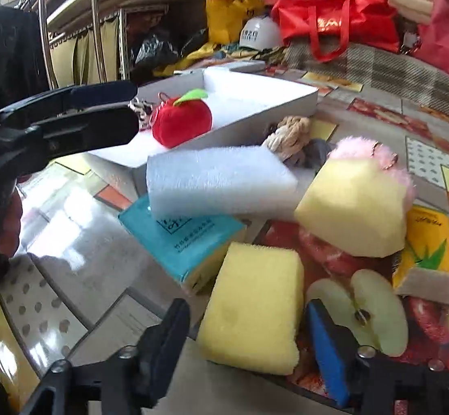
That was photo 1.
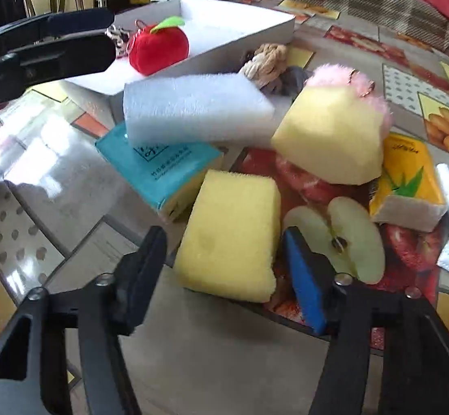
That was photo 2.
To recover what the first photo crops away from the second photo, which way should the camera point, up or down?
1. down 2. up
1
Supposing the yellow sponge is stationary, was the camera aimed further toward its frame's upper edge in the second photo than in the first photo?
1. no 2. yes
1
